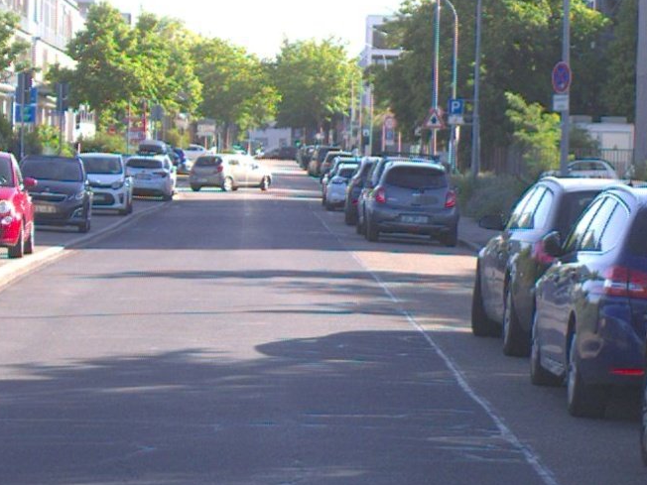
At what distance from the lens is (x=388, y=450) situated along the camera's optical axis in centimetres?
1822

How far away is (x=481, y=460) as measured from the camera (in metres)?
17.9

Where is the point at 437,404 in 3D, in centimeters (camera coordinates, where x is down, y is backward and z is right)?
(103, -2186, 73)

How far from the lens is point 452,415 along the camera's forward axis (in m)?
21.0

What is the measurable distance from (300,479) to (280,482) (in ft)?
0.97

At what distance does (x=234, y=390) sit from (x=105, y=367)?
2.39 m

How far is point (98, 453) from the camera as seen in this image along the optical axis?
17.8 m

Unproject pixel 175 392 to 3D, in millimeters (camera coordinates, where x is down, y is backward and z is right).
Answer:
(966, -22071, -965)

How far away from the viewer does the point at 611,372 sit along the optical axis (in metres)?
20.7

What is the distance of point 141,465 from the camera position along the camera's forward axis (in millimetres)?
17075

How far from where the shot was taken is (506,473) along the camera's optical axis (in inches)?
681

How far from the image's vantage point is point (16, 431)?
19.0 m

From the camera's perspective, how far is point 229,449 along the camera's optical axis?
18.1 metres

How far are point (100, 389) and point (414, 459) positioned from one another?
5.32 meters

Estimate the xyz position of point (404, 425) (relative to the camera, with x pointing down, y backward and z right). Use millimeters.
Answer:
(1071, -20040, 477)
